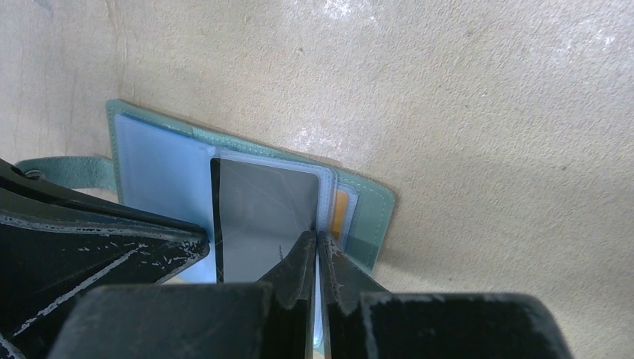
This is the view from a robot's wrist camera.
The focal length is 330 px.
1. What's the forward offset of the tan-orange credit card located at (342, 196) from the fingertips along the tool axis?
1.2 centimetres more.
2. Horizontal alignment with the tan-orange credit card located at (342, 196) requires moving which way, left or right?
Right, as far as I can tell.
